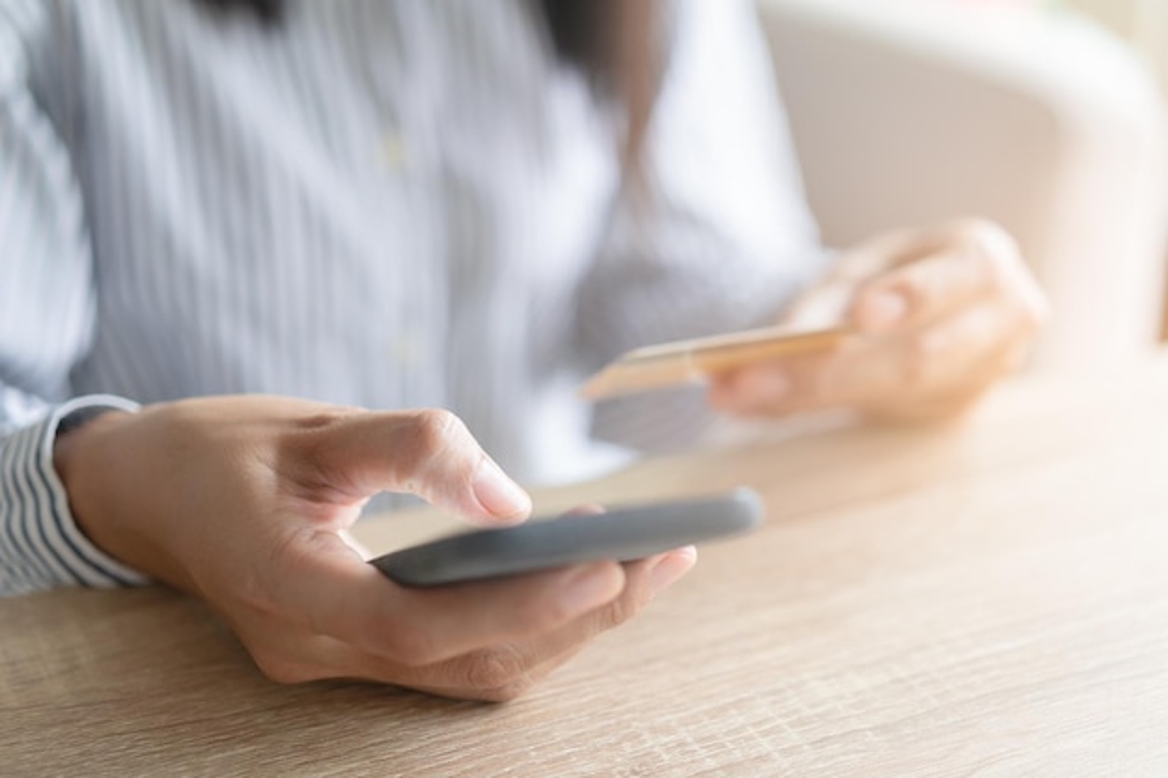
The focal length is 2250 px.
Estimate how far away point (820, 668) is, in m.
0.544
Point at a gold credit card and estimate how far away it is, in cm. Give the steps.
Pixel: (704, 359)
Edges: (581, 387), (848, 329)
Apparent span = √((848 - 581)² + (387 - 329)²) = 273 px
Physical span ≈ 7.6 cm
Depth = focal length · physical span / apparent span = 2250 · 7.6 / 273 = 62.6 cm
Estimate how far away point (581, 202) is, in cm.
87.1
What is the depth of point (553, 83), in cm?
84.5
